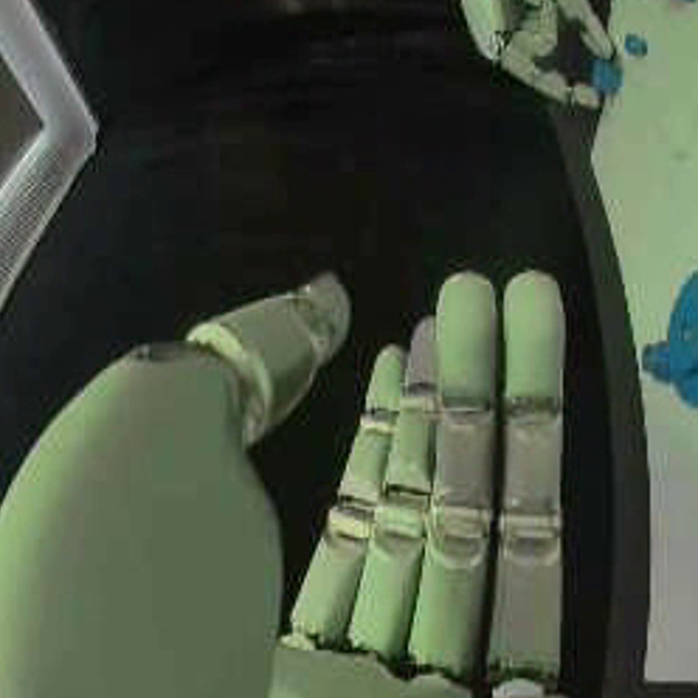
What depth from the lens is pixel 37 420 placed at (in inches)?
26.65

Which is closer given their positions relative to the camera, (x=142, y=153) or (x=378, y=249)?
(x=378, y=249)

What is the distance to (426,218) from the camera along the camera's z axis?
79.6cm

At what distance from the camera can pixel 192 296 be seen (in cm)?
79.4

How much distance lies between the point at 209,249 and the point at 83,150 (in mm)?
969

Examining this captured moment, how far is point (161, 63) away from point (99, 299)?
96.4 cm

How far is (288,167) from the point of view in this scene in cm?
94.9

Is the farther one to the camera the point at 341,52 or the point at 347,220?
the point at 341,52

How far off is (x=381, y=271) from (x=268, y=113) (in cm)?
63.9

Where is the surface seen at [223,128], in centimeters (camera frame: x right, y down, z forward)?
(-36.7, -56.8, 110.5)

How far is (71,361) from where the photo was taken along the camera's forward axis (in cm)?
75.0

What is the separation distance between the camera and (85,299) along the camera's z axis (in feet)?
2.76

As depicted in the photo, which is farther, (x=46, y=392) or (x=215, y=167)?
(x=215, y=167)

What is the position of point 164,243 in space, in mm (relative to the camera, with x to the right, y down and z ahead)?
(-457, -229, 894)

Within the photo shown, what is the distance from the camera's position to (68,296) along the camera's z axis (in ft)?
2.81

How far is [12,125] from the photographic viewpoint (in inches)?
39.68

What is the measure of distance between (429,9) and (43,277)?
138.3 centimetres

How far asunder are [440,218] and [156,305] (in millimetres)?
636

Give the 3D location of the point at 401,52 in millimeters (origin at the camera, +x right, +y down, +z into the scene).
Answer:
(195, -773, 1145)

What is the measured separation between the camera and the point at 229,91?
121.7cm

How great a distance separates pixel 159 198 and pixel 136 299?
316 millimetres
